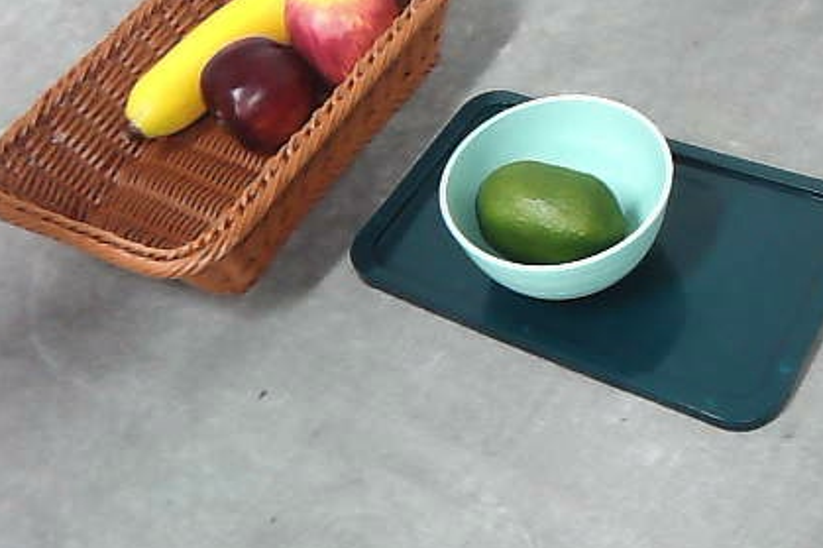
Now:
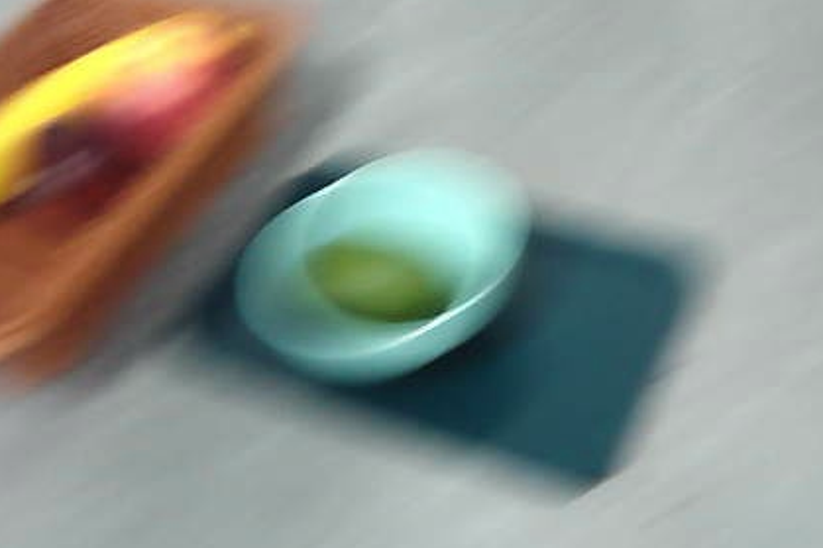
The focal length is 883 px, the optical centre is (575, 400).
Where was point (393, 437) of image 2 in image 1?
[558, 365]
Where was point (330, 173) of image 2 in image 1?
[503, 102]
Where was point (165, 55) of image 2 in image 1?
out of view
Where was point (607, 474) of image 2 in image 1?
[779, 412]
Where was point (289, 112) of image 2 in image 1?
[456, 41]
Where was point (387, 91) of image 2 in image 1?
[553, 19]
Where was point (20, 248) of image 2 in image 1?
[207, 169]
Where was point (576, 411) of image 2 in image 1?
[742, 348]
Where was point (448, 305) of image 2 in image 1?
[618, 236]
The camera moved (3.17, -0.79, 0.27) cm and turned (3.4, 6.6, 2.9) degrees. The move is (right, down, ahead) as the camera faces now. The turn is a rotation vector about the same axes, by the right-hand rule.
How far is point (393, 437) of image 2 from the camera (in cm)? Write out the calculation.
Same point in image 1: (558, 365)
Lens distortion: small
Without the rotation = (558, 365) rotated by (-3.4, -6.6, -2.9) degrees = (455, 421)
Shift in x = 455 - 393 = 62 px
Pixels from centre = 455 - 575 = -120 px
Depth = (focal length * move right - pixels from centre * move ahead) / shift = (883 * 3.17 - (-120) * 0.27) / 62 = (2799.11 - (-32.4)) / 62 = 2831.51 / 62 = 45.7 cm
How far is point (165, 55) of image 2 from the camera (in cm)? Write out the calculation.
Same point in image 1: out of view, so can't triangulate
Depth ≈ 51.8 cm
